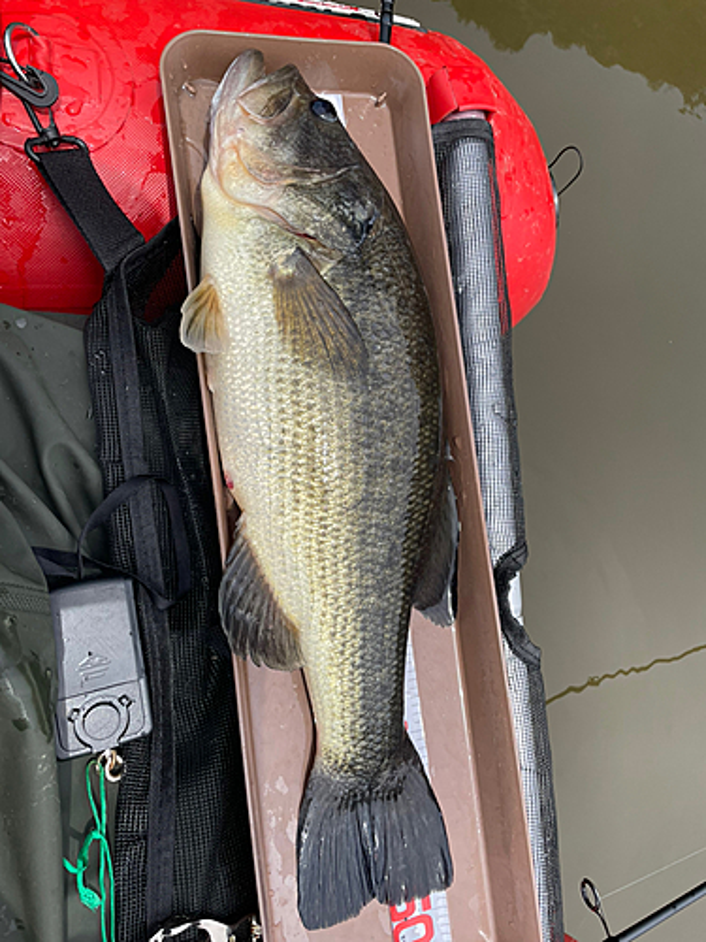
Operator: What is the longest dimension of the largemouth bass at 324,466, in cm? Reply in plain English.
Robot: Lengthwise, the largemouth bass at 324,466 comes in at around 47.5 cm.
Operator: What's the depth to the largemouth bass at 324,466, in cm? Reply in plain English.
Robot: Along the camera's viewing axis, the largemouth bass at 324,466 is 44.5 cm out.
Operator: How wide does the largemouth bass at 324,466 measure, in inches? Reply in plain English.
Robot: The largemouth bass at 324,466 is approximately 4.7 in in width.
